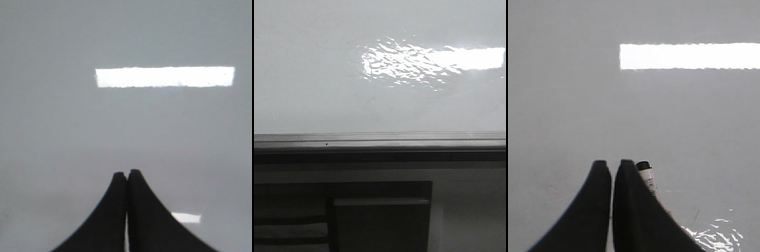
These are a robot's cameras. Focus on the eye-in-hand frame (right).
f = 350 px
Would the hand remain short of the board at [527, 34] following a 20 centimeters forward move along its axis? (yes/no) yes
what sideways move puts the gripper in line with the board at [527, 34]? I'd say 9.0 centimeters left.
